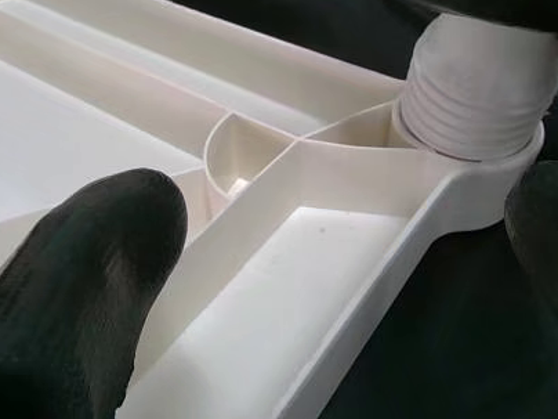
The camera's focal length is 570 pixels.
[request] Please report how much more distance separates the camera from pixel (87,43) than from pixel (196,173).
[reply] Estimated 6.2 cm.
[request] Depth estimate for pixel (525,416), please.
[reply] Roughly 17.1 cm.
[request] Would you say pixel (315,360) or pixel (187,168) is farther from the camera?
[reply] Pixel (187,168) is the farther one.
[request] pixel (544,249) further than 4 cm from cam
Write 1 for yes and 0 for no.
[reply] 1
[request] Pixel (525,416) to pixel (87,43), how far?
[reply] 22.6 cm
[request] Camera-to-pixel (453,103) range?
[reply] Close to 15.9 cm.
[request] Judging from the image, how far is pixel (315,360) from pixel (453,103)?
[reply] About 8.2 cm apart.
